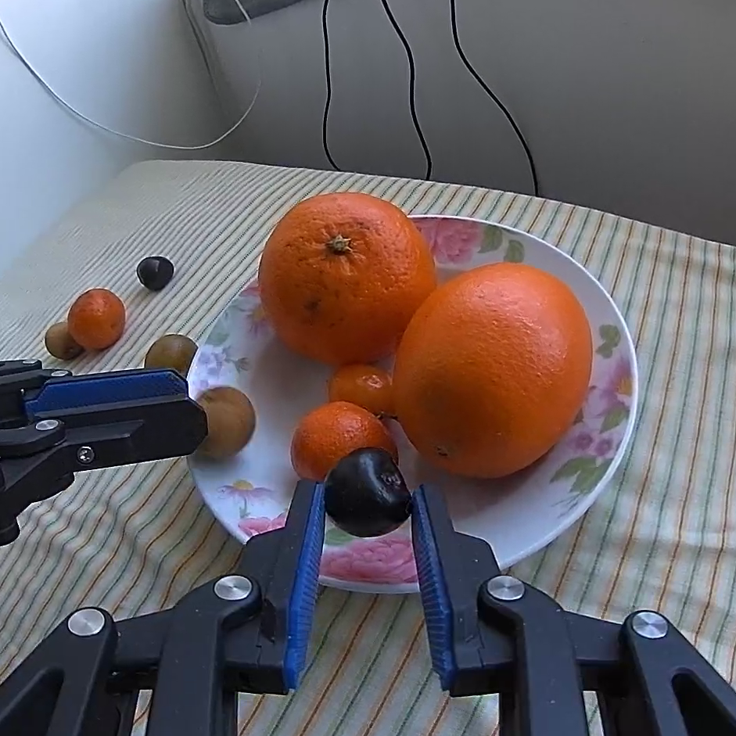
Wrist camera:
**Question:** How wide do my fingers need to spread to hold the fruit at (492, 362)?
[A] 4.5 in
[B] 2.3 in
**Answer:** B

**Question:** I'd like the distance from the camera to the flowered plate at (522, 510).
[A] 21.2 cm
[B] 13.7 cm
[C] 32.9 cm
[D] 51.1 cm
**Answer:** B

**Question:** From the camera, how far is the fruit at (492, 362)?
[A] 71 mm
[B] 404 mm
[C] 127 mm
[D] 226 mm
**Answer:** C

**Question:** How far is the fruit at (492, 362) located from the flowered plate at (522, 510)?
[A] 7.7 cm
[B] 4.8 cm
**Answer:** B

